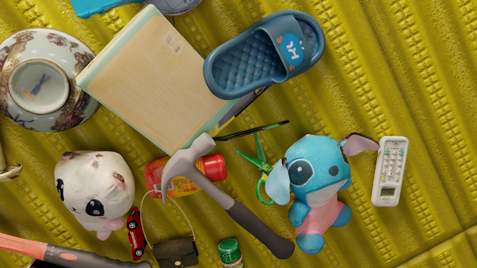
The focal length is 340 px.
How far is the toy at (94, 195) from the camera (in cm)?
55.9
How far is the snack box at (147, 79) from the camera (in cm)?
49.9
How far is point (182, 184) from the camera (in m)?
0.555
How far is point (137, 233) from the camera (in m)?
0.597
